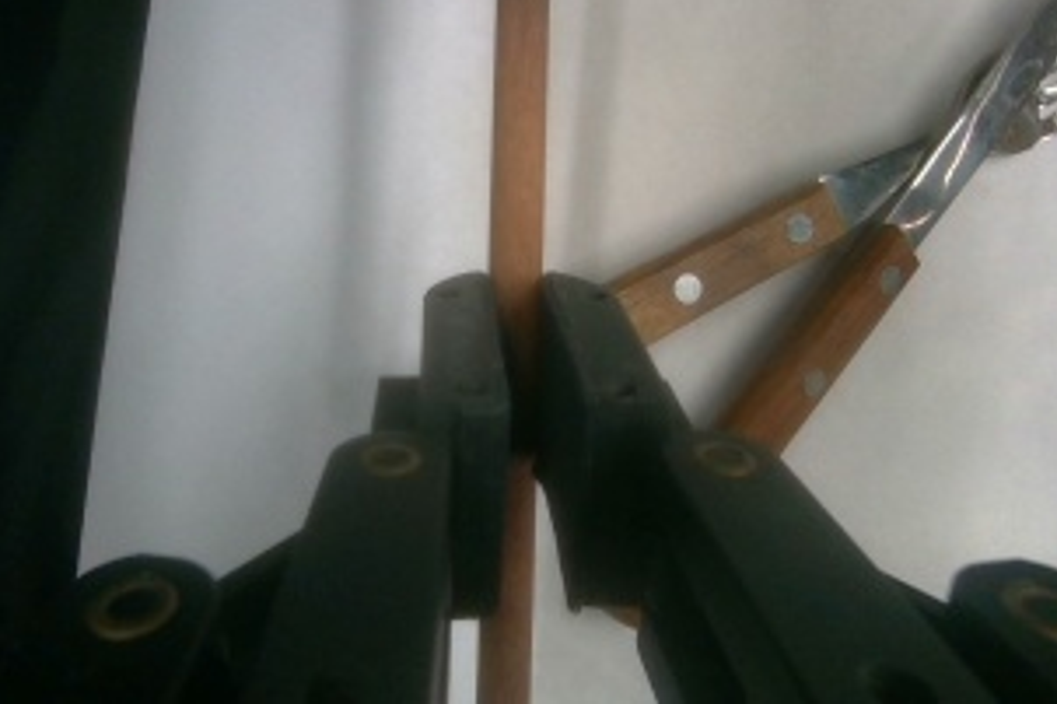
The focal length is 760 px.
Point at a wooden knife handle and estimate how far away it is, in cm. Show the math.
Pixel: (778, 397)
Edges: (798, 319), (848, 357)
Size in pixels = √((848 - 798)² + (357 - 319)²) = 63 px
True size ≈ 1.3 cm
Depth = focal length × true size / size in pixels = 760 × 1.3 / 63 = 15.7 cm
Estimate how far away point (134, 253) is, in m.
0.144
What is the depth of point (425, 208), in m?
0.153
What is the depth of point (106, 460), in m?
0.143
